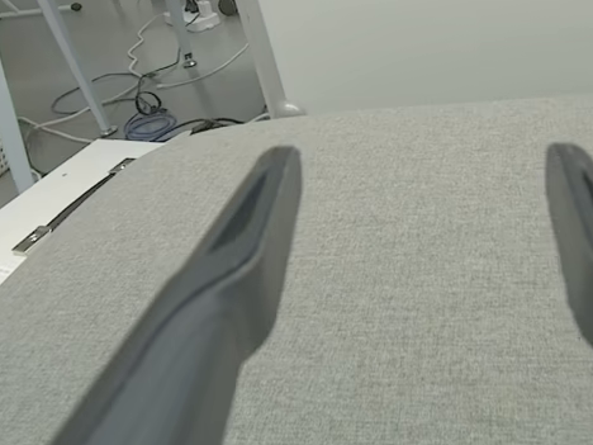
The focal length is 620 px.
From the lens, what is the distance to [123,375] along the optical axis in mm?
75

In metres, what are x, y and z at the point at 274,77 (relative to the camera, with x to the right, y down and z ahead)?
(-0.027, -0.179, 0.768)

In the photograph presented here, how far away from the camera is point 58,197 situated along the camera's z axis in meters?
0.900

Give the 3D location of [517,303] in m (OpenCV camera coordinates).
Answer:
(0.099, 0.037, 0.275)

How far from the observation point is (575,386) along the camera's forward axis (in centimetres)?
23.8

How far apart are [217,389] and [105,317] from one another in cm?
29.7

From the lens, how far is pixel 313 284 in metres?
0.327

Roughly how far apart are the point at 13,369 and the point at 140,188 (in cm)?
16.3

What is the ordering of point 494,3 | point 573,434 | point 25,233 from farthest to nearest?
1. point 25,233
2. point 494,3
3. point 573,434

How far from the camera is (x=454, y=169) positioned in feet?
1.217

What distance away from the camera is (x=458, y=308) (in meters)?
0.285

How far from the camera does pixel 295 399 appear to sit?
0.902 feet

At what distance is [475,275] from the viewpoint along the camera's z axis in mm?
296

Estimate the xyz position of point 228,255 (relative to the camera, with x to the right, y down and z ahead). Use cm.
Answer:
(-0.9, 0.4, 8.7)

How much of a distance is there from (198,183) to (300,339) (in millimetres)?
187

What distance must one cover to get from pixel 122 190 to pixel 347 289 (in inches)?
9.37

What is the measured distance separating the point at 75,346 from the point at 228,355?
289 mm

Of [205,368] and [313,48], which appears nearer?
[205,368]

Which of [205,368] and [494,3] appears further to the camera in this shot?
[494,3]

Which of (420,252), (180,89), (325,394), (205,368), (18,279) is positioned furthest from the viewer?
(180,89)

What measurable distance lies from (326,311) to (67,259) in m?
0.202

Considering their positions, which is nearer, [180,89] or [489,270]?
[489,270]

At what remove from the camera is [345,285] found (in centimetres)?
31.8
